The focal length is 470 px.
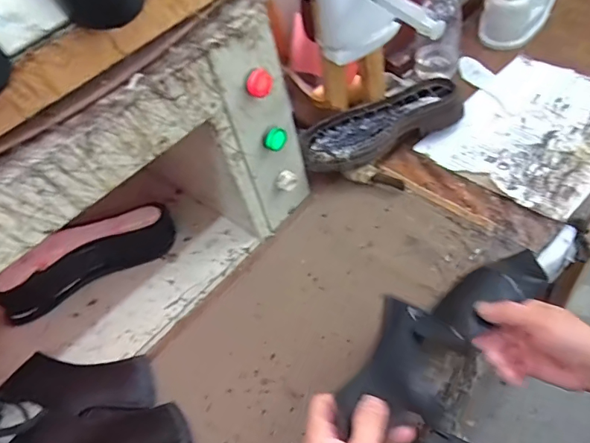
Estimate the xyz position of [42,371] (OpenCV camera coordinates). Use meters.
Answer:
(-0.299, 0.179, 0.566)

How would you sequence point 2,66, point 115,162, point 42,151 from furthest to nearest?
1. point 115,162
2. point 42,151
3. point 2,66

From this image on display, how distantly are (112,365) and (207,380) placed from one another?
117mm

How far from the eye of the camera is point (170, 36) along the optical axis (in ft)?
1.470

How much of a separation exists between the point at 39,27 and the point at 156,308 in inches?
13.27

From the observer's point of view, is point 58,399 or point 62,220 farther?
point 58,399

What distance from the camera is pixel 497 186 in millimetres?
615

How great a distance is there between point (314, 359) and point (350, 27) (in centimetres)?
42.1

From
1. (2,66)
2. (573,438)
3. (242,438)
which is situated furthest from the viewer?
(573,438)

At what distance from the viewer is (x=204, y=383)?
20.89 inches

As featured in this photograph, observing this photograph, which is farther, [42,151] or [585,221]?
[585,221]

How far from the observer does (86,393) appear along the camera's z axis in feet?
1.752

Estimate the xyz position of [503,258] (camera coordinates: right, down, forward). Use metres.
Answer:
(0.253, 0.045, 0.549)

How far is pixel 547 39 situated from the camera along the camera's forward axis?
30.12 inches

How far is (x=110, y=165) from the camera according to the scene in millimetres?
428

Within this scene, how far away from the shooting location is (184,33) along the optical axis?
0.457m

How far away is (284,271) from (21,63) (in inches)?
14.15

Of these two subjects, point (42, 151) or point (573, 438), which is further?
point (573, 438)

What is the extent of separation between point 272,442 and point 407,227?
313 mm

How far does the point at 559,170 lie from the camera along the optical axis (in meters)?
0.613

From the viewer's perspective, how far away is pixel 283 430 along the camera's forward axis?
478 millimetres

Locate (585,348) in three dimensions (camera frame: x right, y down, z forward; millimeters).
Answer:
(264, 115, 403)

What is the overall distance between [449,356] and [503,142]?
343mm
